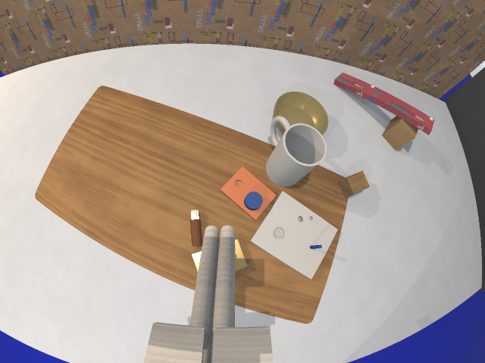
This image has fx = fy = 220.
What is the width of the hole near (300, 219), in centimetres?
1.0
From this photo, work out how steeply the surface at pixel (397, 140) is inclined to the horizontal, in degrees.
90
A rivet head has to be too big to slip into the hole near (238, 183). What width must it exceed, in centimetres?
1.2
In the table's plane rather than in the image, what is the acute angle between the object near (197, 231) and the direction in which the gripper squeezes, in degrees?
85
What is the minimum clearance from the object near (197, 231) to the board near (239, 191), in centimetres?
4.7
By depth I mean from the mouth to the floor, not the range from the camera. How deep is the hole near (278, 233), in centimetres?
0.3
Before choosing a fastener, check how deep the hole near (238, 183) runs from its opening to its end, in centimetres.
0.4
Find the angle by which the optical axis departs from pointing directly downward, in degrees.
19
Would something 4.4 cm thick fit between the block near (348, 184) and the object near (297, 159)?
Yes.
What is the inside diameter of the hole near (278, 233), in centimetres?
1.9
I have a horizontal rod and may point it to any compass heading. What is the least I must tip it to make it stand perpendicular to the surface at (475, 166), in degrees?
0
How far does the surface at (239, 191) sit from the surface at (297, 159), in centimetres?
12.1
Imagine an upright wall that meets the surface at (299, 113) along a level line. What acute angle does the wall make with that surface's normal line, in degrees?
0
